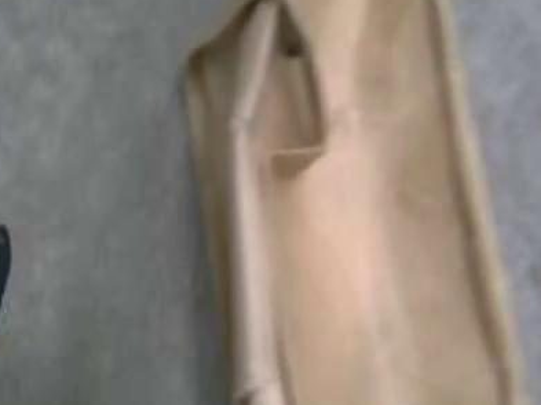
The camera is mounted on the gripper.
what depth is the surface at (164, 22) at
(in cm)
Answer: About 22.8 centimetres.
depth of the surface at (163, 132)
(in cm)
Answer: About 22.5 centimetres.
Looking at this photo, what's the depth of the surface at (419, 340), in cm?
Answer: About 21.4 centimetres.
Give the 3D distance separating the surface at (114, 398) and the surface at (419, 340). (in cm)
Answer: About 9.9 centimetres.
